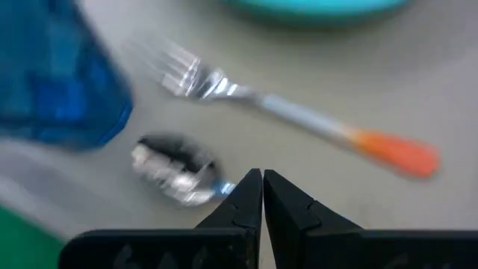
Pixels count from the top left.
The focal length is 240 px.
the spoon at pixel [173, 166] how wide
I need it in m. roughly 0.033 meters
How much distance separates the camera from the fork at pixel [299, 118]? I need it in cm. Approximately 15.5 centimeters.
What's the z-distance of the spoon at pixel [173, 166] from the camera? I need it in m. That's 0.137 meters.
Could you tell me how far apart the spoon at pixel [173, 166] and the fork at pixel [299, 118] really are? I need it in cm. That's roughly 8.3 centimeters.
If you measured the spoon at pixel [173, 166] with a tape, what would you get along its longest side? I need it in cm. Best guess, 5.9 centimeters.
